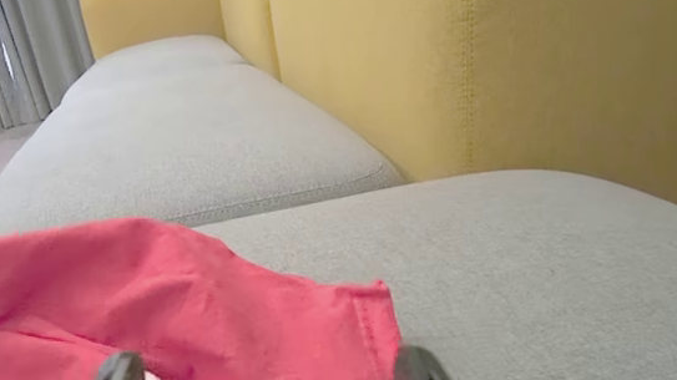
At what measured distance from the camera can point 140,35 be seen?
2814 millimetres

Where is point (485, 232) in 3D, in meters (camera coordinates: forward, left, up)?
(0.425, -0.096, -0.029)

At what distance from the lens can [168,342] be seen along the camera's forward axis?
0.792 feet

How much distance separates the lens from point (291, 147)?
2.577 feet

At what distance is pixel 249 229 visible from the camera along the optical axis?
473 mm

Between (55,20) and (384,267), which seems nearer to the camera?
(384,267)

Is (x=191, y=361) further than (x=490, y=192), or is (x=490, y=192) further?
(x=490, y=192)

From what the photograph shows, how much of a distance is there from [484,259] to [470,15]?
350 millimetres

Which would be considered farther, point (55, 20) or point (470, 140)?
point (55, 20)

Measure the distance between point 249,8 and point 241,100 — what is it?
0.94 m

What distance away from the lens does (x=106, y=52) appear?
2.82 m

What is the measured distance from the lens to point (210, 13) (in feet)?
9.30

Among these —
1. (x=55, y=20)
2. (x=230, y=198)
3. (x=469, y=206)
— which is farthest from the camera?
(x=55, y=20)

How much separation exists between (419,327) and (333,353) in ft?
0.25

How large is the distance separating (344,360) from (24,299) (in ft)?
0.48

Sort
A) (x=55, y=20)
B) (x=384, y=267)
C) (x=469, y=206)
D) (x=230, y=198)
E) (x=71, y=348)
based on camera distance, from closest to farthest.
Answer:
(x=71, y=348)
(x=384, y=267)
(x=469, y=206)
(x=230, y=198)
(x=55, y=20)

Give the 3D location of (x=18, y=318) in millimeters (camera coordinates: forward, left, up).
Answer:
(253, 142, -55)

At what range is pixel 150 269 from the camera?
26.6 centimetres

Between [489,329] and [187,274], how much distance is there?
15.3 cm

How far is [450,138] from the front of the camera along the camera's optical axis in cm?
71.8

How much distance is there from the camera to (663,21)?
27.33 inches

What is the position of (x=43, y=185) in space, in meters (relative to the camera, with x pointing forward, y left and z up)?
(0.745, 0.368, 0.010)

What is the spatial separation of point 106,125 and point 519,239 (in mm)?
794
